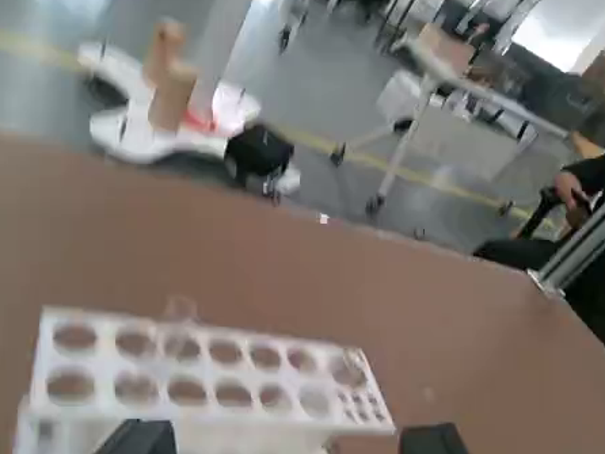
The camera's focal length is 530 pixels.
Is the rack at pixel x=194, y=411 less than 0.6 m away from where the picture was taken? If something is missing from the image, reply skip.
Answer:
Yes
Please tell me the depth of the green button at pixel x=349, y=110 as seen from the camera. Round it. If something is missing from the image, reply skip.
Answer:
skip
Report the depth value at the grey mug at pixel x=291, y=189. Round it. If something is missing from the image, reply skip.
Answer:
skip
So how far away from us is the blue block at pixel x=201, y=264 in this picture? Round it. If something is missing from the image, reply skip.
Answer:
skip
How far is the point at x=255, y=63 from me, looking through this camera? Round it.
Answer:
About 3.6 m
